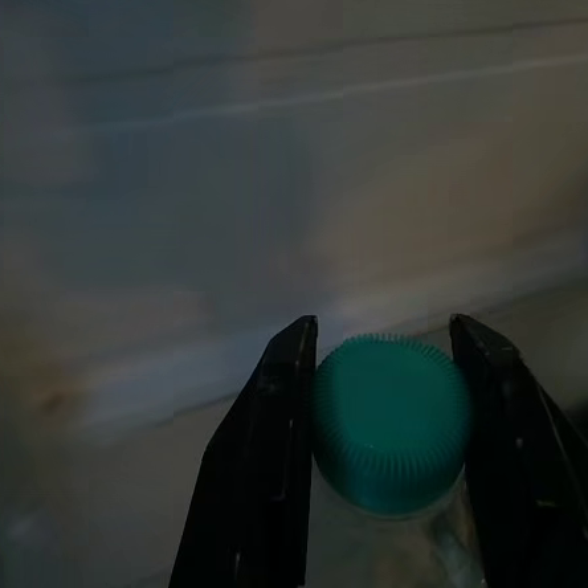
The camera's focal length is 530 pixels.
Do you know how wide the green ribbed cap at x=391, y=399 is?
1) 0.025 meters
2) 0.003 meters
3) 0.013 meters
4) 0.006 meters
1)
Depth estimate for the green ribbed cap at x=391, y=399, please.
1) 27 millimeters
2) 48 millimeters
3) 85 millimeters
3)
